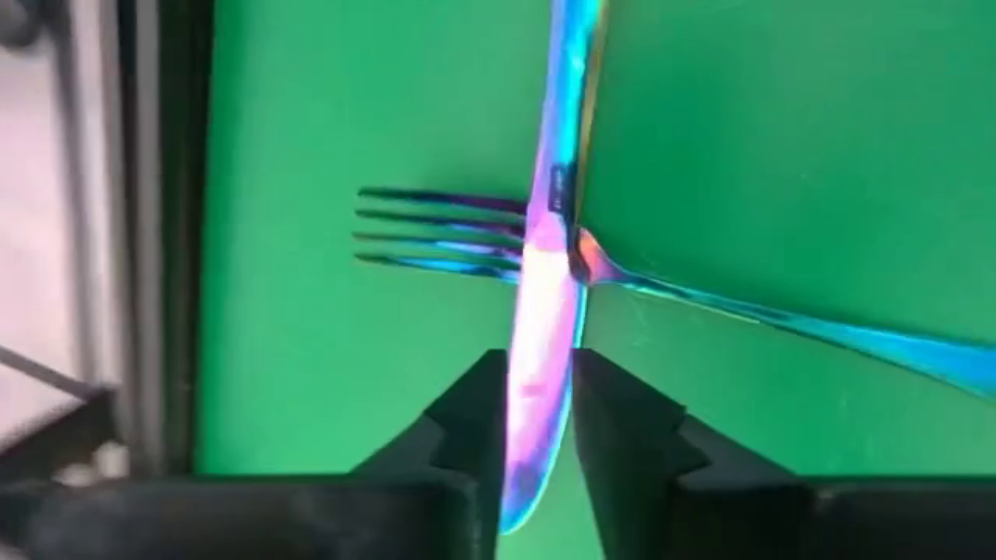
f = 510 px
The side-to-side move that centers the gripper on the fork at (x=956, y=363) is 9.8 cm right.
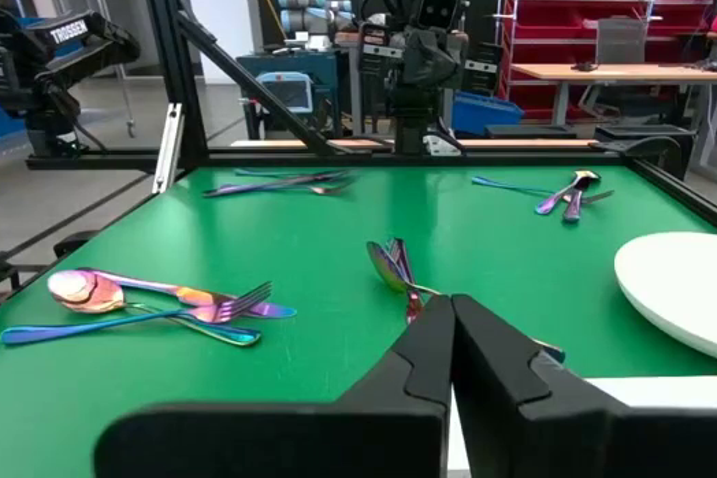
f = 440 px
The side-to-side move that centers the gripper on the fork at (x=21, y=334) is 30.9 cm left.
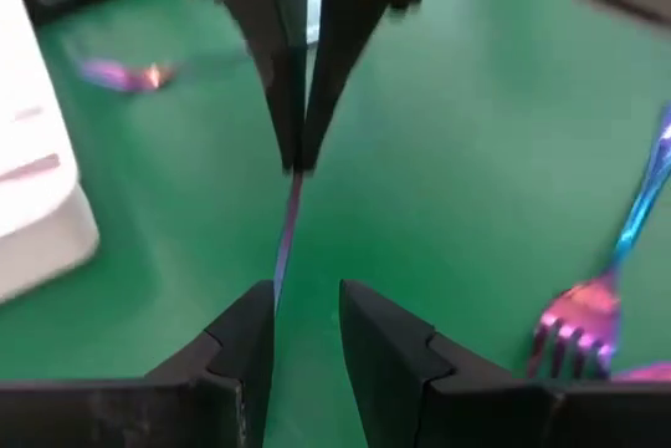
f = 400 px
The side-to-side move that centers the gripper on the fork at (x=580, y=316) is 10.2 cm right.
